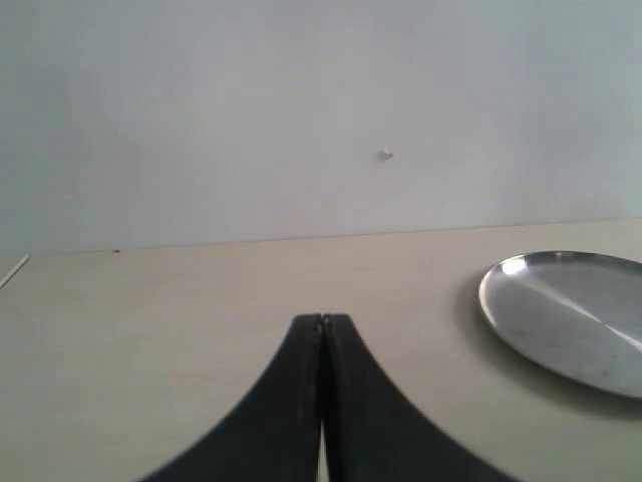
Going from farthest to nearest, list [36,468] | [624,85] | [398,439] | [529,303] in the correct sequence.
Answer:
[624,85] → [529,303] → [36,468] → [398,439]

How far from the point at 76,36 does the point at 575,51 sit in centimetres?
60.4

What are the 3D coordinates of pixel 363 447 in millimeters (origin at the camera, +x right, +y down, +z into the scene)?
(6, 30, 65)

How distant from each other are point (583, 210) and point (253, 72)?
0.518 metres

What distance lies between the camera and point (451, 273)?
625mm

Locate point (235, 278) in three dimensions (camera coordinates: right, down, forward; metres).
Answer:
(-0.108, 0.078, 0.631)

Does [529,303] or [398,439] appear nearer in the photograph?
[398,439]

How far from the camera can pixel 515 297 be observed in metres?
0.568

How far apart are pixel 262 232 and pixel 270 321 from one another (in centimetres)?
19.9

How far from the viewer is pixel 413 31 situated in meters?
0.601

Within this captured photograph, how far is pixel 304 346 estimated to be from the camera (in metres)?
0.096

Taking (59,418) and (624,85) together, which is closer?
(59,418)

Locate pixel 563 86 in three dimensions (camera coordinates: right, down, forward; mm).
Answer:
(317, -170, 647)

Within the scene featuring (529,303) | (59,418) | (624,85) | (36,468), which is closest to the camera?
(36,468)

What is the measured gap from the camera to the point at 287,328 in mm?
531

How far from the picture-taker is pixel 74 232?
695 millimetres

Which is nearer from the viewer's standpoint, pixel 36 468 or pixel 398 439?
pixel 398 439

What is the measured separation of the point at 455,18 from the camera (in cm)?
59.7

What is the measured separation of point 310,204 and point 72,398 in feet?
1.228

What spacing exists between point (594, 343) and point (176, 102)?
54.1 centimetres

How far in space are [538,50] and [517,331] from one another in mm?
352

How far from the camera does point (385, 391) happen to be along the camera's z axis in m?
0.082

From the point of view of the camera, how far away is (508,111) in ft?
2.157
